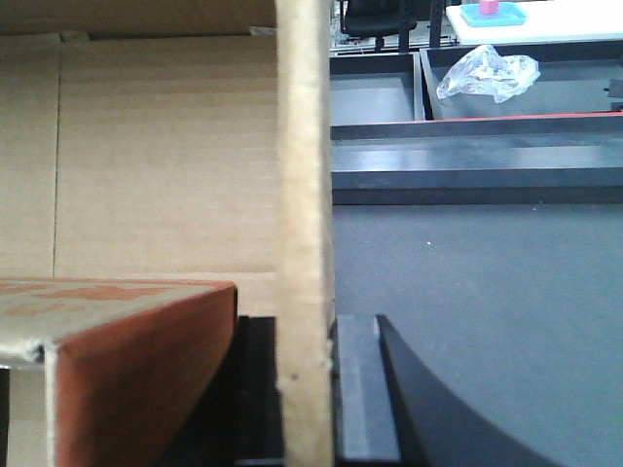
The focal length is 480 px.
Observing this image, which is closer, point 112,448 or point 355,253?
point 112,448

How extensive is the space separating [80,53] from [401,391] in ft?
0.964

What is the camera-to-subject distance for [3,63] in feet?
0.965

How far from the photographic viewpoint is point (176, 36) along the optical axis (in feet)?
0.937

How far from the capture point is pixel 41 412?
0.836 feet

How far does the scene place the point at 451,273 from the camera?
69.6cm

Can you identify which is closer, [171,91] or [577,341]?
[171,91]

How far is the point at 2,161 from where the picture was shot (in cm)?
25.0

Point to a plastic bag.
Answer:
(486, 73)

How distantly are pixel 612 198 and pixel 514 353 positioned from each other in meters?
0.297

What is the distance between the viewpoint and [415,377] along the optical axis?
82 millimetres

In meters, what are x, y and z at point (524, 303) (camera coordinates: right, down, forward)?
(0.284, 0.112, 0.636)

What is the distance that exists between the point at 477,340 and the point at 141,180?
48.9 centimetres

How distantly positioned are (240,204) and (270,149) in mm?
37

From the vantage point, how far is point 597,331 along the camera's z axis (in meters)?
0.594

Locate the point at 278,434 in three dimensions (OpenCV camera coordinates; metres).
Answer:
(-0.005, 0.034, 0.074)

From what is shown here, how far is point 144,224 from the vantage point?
0.275 metres

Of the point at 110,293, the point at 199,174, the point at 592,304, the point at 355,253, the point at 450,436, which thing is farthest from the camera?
the point at 355,253
